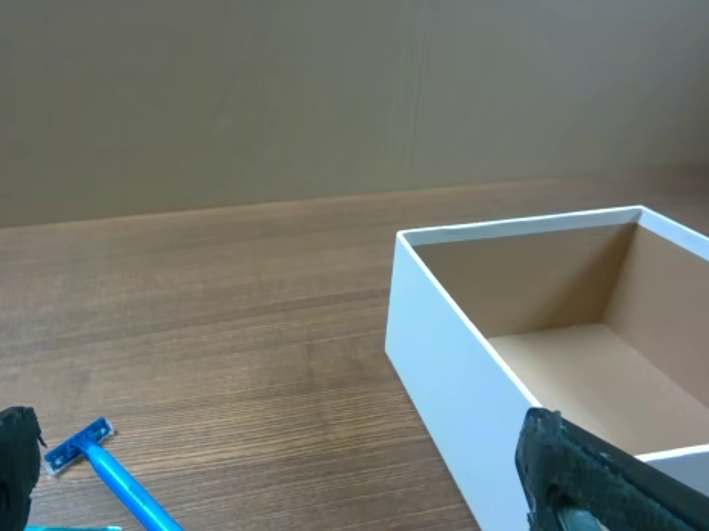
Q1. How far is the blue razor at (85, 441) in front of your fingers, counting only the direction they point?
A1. About 14.7 cm.

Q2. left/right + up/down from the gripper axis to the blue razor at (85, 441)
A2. Go 11.8 cm left and 15.8 cm down.

